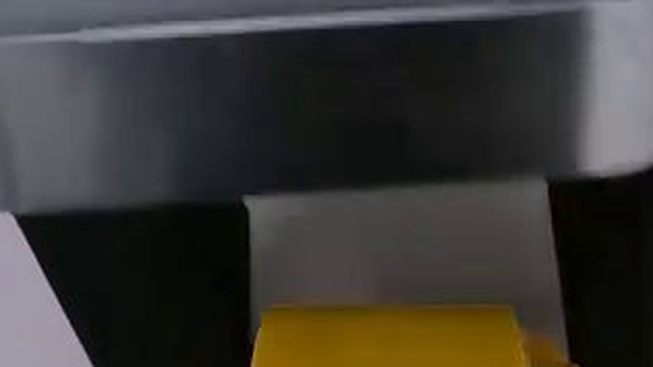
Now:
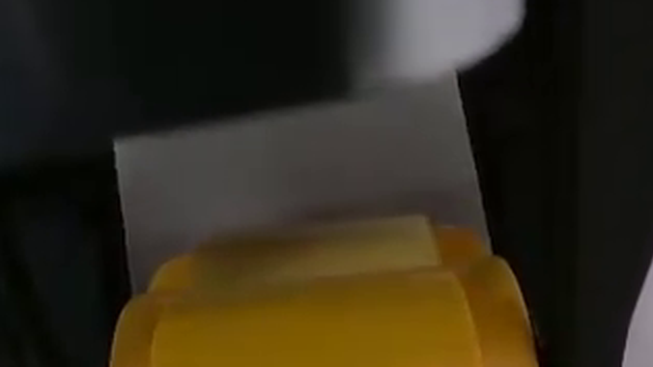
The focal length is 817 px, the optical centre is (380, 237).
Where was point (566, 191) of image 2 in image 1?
moved
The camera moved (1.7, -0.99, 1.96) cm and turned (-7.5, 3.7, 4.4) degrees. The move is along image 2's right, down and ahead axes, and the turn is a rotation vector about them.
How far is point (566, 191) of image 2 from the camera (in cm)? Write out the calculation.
Same point in image 1: it moved, so can't triangulate
Estimated depth: about 8.6 cm
